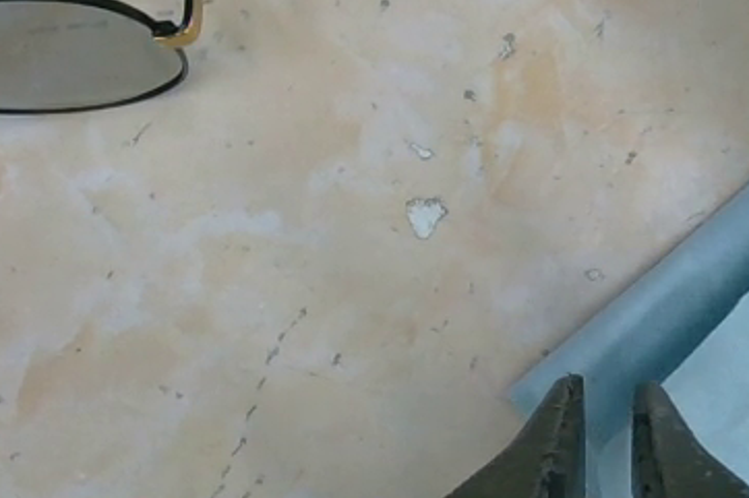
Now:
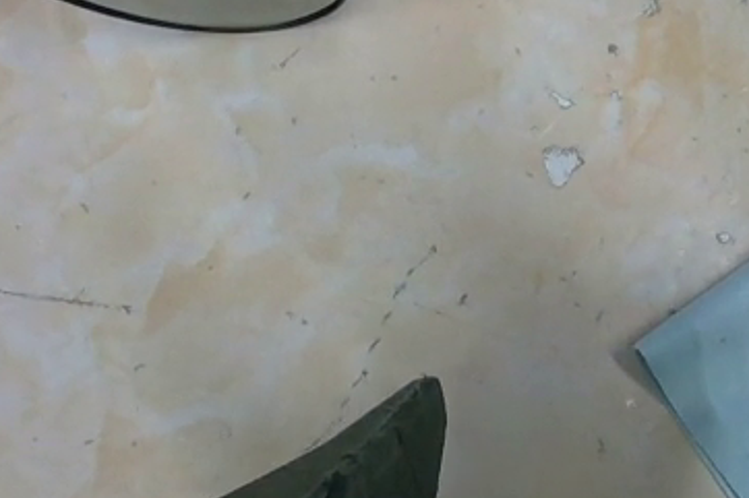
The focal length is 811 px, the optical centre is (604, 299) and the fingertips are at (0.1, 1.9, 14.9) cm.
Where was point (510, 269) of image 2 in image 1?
[381, 325]
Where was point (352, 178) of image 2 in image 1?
[216, 248]
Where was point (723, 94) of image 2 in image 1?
[583, 130]
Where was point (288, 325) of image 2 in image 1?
[163, 400]
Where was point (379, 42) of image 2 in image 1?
[233, 107]
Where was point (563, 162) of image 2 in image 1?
[427, 213]
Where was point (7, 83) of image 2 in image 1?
out of view
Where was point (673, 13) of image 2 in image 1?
[528, 53]
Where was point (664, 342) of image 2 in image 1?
[539, 383]
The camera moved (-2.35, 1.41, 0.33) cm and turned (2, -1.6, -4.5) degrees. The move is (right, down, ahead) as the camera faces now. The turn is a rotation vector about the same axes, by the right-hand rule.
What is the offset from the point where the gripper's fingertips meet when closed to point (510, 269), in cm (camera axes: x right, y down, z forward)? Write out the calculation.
Match in image 1: (381, 325)
Lens distortion: small
Without the rotation = (381, 325) rotated by (-2, 1.6, 4.5) degrees = (402, 336)
Disparity in x = 402 − 510 = -108 px
Pixels from centre = 402 − 604 = -202 px
Depth = (focal length × move right − pixels from centre × move ahead) ÷ disparity = (811 × (-2.35) − (-202) × 0.33) ÷ (-108) = (-1905.85 − (-66.66)) ÷ (-108) = -1839.19 ÷ (-108) = 17.0 cm
Right of the camera = (x − centre x) × depth ÷ focal length = (510 − 604) × 17.0 ÷ 811 = -2.0 cm
Down from the camera = (y − centre y) × depth ÷ focal length = (269 − 299) × 17.0 ÷ 811 = -0.6 cm
Offset = (right, down, depth) − fingertips = (-2.0, -0.6, 17.0) − (0.1, 1.9, 14.9) = (-2.1, -2.5, 2.1) cm
Is that point where the fingertips would close? no
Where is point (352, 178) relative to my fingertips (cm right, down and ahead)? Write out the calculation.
Match in image 1: (216, 248)
Lens distortion: small
Without the rotation = (216, 248) rotated by (-2, 1.6, 4.5) degrees = (248, 248)
Disparity in x = 248 − 352 = -104 px
Pixels from centre = 248 − 604 = -356 px
Depth = (focal length × move right − pixels from centre × move ahead) ÷ disparity = (811 × (-2.35) − (-356) × 0.33) ÷ (-104) = (-1905.85 − (-117.48)) ÷ (-104) = -1788.37 ÷ (-104) = 17.2 cm
Right of the camera = (x − centre x) × depth ÷ focal length = (352 − 604) × 17.2 ÷ 811 = -5.3 cm
Down from the camera = (y − centre y) × depth ÷ focal length = (178 − 299) × 17.2 ÷ 811 = -2.6 cm
Offset = (right, down, depth) − fingertips = (-5.3, -2.6, 17.2) − (0.1, 1.9, 14.9) = (-5.4, -4.5, 2.3) cm
Is that point where the fingertips would close? no
